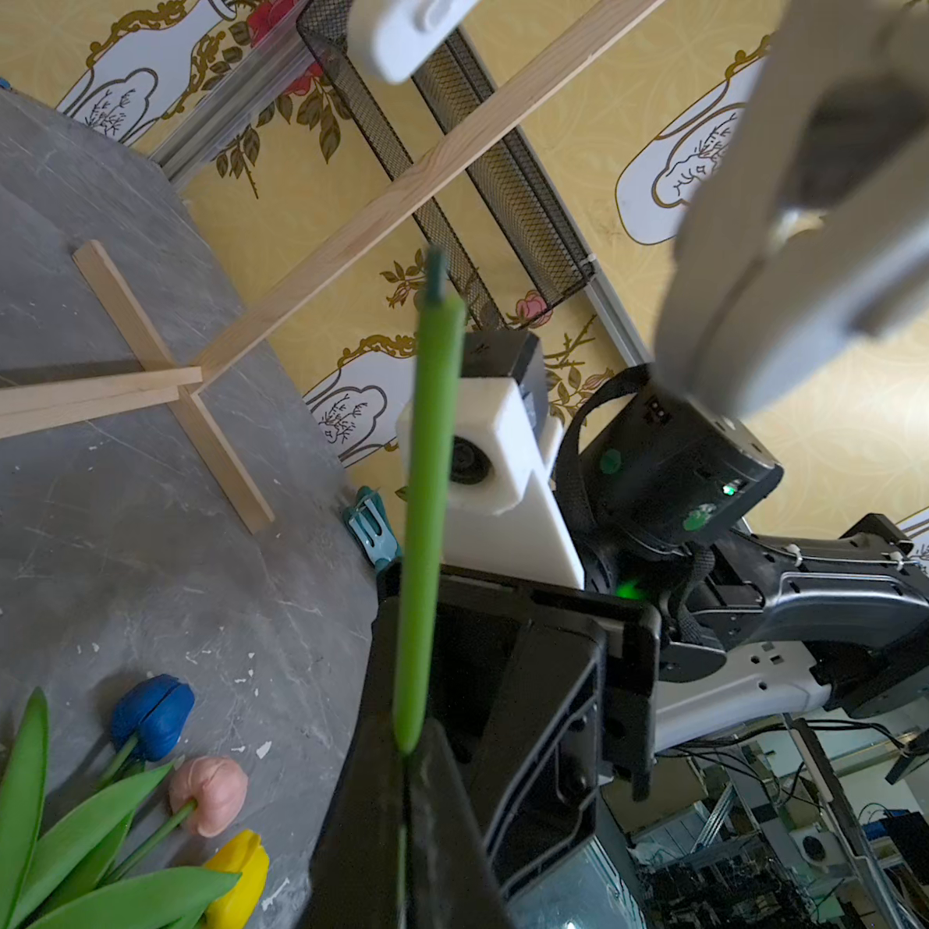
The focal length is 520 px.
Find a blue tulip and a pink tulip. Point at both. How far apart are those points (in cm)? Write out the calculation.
Blue tulip: pixel (152, 710), depth ~ 27.2 cm
Pink tulip: pixel (210, 781), depth ~ 28.0 cm
Gap in the image plane ~ 4.8 cm
Depth gap = 28.0 - 27.2 = 0.8 cm
Distance = sqrt(gap in the image plane**2 + depth gap**2) = sqrt(4.8**2 + 0.8**2) = 4.9 cm
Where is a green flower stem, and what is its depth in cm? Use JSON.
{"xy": [179, 817], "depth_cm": 27.5}
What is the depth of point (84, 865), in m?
0.228
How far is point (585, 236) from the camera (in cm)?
68.4
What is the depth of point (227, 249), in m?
0.777
